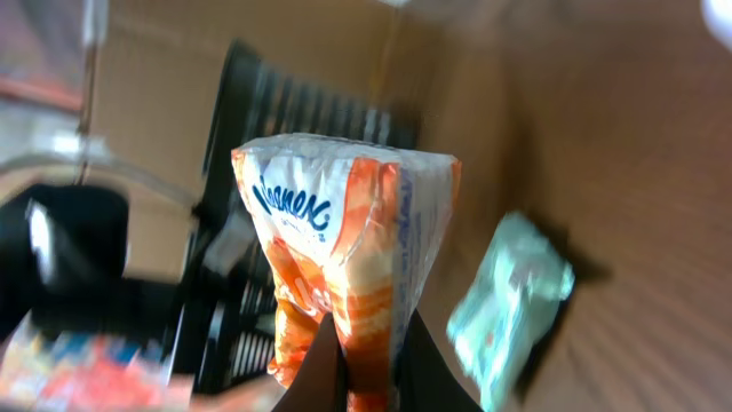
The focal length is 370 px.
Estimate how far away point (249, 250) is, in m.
0.298
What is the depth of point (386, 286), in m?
0.069
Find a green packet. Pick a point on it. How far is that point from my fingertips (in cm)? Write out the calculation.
Where the fingertips would meet: at (361, 340), depth ≈ 9.5 cm
Green packet: at (501, 318), depth ≈ 25.4 cm
Forward = object depth - fingertip depth = 25.4 - 9.5 = 15.9 cm
Right of the fingertips ≈ 9.6 cm
Down from the fingertips ≈ 4.4 cm
Total distance = √(forward² + right² + down²) = √(15.9² + 9.6² + 4.4²) = 19.1 cm
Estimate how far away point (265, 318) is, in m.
0.279
